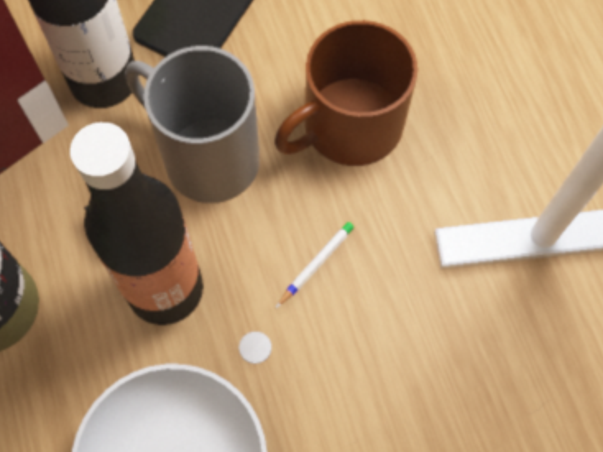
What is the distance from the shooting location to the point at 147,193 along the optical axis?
476 millimetres

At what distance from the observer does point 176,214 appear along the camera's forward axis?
0.51 metres

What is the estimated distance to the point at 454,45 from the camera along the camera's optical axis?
2.380 feet

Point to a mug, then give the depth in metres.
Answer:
[354,83], 0.706 metres

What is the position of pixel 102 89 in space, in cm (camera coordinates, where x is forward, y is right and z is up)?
(67.4, -16.0, 11.0)

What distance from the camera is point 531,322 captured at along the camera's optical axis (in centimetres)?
63.5

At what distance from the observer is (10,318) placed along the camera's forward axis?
59.0 cm

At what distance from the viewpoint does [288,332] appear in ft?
2.07

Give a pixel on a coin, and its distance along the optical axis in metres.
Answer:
(255,347), 0.623 metres

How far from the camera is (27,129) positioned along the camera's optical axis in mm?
657

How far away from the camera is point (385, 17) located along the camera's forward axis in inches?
28.97

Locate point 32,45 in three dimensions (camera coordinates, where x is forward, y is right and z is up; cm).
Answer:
(72.3, -23.3, 15.6)
